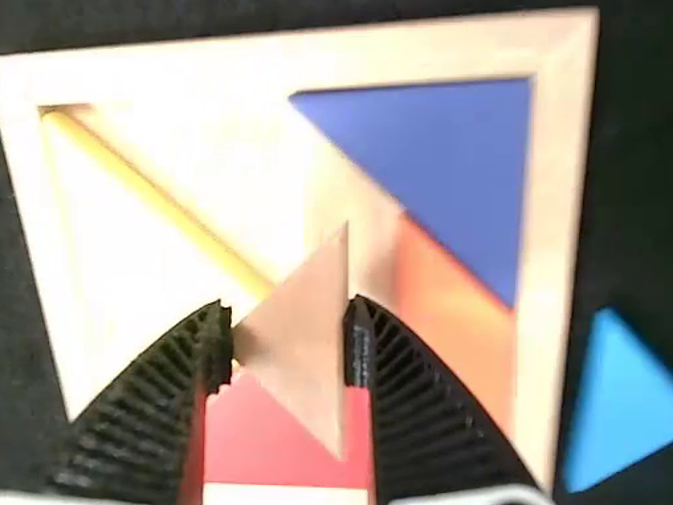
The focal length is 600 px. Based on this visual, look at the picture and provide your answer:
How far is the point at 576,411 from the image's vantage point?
0.156m

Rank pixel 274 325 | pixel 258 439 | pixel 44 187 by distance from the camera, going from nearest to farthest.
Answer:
pixel 274 325 → pixel 44 187 → pixel 258 439

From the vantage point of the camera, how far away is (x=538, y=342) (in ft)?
0.482

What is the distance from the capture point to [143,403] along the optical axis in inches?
3.77

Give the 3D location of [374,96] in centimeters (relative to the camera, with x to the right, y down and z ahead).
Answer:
(0.8, -3.4, 12.9)

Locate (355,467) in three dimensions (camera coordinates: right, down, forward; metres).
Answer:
(0.005, 0.058, 0.165)

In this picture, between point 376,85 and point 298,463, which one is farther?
point 298,463

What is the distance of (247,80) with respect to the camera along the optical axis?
0.428ft

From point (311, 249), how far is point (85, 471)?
0.073m

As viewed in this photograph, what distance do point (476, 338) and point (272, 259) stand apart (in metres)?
0.053

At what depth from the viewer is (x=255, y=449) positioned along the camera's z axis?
16.6 centimetres

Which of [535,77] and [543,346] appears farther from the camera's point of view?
[543,346]

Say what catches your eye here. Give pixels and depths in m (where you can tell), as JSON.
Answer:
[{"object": "square wooden tray", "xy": [285, 45], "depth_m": 0.127}, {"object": "pale triangle", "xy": [313, 374]}, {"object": "light blue triangle", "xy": [625, 396], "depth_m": 0.151}, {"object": "yellow triangle", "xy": [127, 261], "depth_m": 0.149}]

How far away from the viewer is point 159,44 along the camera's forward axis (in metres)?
0.129

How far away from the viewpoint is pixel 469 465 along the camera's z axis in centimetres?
8.7

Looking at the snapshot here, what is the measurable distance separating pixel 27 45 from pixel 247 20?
2.00 inches

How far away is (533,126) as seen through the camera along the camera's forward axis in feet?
0.421

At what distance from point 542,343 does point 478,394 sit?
2.0cm
